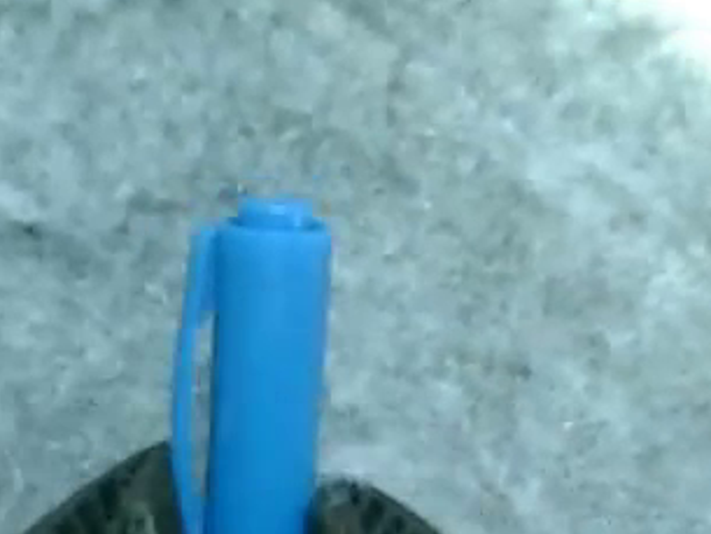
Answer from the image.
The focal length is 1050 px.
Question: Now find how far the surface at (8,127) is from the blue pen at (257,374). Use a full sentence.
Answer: As the crow flies, the blue pen at (257,374) to the surface at (8,127) is 5 centimetres.

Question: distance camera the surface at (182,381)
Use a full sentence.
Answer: From where the picture was taken, the surface at (182,381) is about 13 centimetres away.

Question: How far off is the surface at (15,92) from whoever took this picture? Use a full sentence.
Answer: Looking through the camera, the surface at (15,92) is about 13 centimetres away.

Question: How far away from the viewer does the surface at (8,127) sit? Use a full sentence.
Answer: From where the picture was taken, the surface at (8,127) is about 13 centimetres away.

